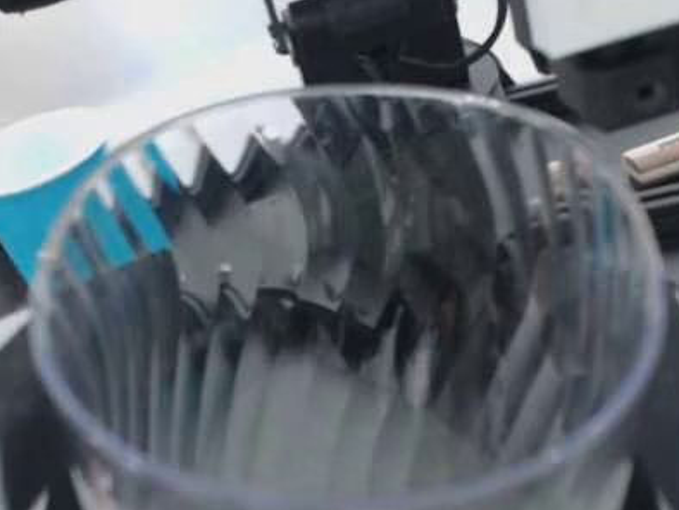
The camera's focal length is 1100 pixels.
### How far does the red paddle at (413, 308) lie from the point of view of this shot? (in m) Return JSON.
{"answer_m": null}

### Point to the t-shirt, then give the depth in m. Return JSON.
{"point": null, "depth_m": null}

### Locate a blue cup and estimate the distance from the camera (m). Return JSON.
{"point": [52, 176], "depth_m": 0.585}

